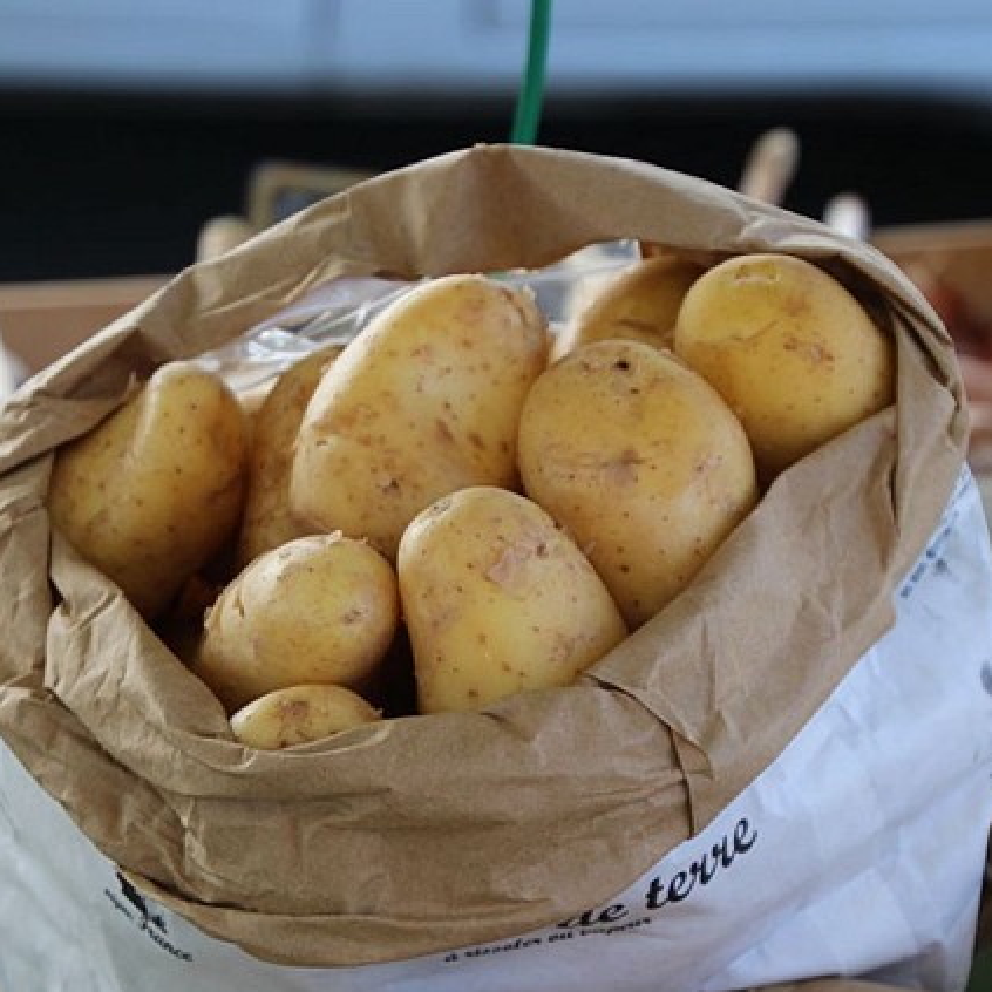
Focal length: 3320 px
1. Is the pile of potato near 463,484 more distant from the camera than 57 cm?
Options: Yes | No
Yes
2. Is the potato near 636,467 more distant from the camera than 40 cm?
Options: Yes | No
Yes
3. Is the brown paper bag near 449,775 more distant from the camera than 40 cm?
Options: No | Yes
Yes
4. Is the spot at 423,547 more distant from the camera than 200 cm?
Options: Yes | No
No
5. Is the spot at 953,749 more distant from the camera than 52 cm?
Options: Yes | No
Yes
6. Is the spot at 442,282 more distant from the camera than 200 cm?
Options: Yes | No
No
